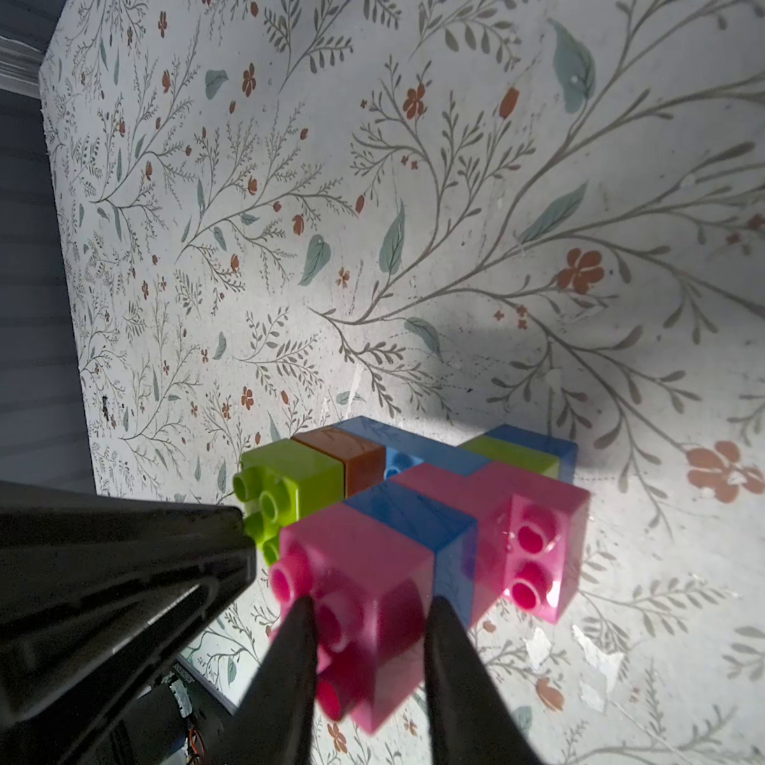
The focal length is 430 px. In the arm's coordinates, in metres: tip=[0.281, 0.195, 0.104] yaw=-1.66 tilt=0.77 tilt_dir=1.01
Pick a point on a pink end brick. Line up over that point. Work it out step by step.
Pink end brick: pixel (353, 550)
Going straight down, the gripper lands at: (381, 618)
Offset right in the picture: about -0.005 m
Offset up in the picture: about 0.015 m
Picture right, in the arm's axes = (cos(yaw), sin(yaw)) = (cos(-1.66), sin(-1.66)) = (-0.089, -0.996)
Picture up, in the arm's axes = (-sin(yaw), cos(yaw)) = (0.996, -0.089)
Move = offset right * picture right + offset up * picture up = -0.005 * (-0.089, -0.996) + 0.015 * (0.996, -0.089) = (0.015, 0.004) m
New position = tip + move = (0.281, 0.195) + (0.015, 0.004) = (0.296, 0.199) m
Distance to move = sqrt(0.015^2 + 0.004^2) = 0.016 m
Lined up before the move (within 0.02 m)? 0.016 < 0.02, so yes
